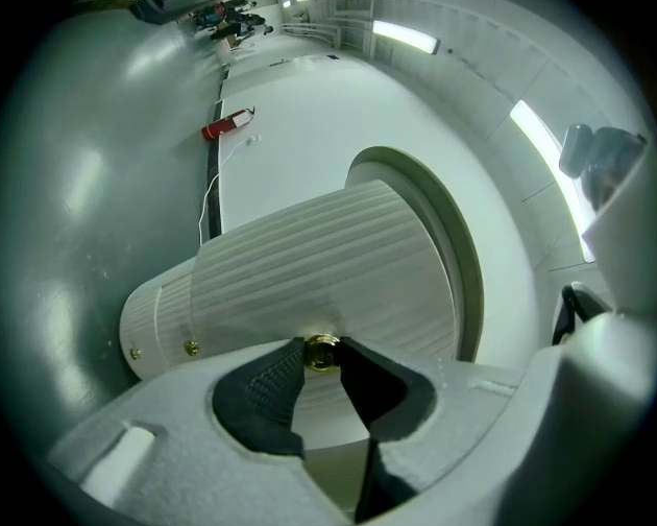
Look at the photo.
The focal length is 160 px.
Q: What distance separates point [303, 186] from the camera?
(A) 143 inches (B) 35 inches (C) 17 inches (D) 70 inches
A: B
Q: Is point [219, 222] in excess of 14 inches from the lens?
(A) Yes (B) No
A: A
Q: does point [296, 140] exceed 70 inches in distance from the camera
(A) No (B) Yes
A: A
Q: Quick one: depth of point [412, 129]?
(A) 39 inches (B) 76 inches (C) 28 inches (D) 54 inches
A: A
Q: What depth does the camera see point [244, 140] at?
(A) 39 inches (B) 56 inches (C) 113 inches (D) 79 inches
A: A
